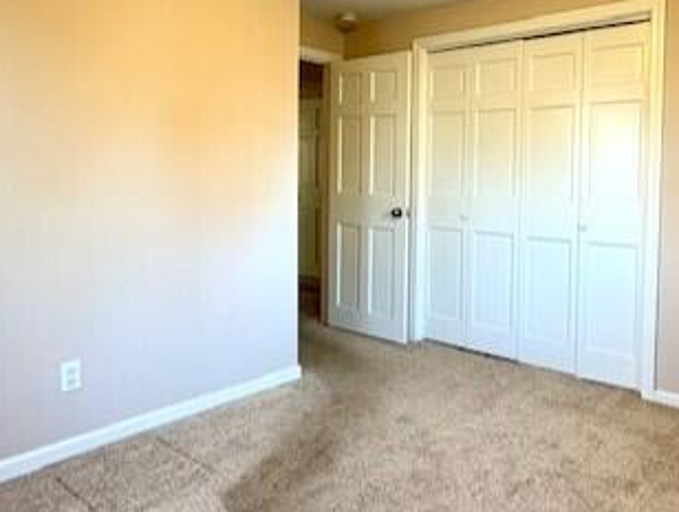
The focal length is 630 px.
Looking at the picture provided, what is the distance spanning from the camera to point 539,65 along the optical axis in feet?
11.5

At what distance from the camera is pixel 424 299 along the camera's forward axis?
171 inches

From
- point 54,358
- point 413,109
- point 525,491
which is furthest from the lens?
point 413,109

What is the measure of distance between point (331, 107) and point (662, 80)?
2.43 metres

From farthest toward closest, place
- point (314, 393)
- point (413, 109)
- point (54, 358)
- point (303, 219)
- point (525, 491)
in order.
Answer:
point (303, 219) > point (413, 109) > point (314, 393) > point (54, 358) > point (525, 491)

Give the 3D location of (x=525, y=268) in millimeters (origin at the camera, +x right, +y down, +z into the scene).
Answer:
(1155, 67, 3723)

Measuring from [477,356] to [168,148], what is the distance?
2.23m

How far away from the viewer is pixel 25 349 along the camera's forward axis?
8.78 ft

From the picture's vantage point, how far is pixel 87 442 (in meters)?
2.88

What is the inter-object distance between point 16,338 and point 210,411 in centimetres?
96

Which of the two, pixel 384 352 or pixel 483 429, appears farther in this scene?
pixel 384 352

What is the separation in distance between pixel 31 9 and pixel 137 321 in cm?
134

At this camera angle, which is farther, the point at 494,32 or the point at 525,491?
the point at 494,32

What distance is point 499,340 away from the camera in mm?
3923

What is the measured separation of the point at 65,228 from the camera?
8.91 ft

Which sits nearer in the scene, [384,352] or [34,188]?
[34,188]

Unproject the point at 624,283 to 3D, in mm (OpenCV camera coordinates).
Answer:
(1566, 148, 3243)

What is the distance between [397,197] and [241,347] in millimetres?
1504

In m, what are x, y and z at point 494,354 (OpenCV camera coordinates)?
(1.01, 0.61, 3.96)

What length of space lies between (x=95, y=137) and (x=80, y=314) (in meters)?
0.73

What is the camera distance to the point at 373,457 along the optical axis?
8.75 ft

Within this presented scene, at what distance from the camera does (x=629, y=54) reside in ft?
10.1

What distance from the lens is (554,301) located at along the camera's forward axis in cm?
360
